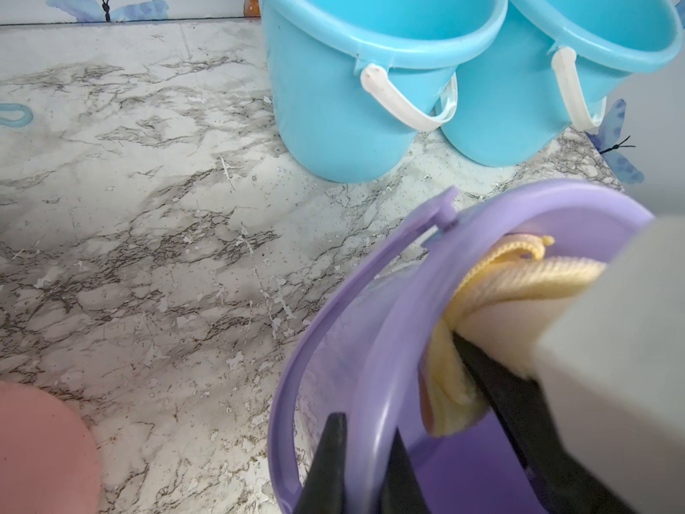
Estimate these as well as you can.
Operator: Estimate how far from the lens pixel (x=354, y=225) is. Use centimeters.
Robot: Looks like 33.6 centimeters.
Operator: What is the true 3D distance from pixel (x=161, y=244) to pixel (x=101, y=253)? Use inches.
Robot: Approximately 2.0 inches.
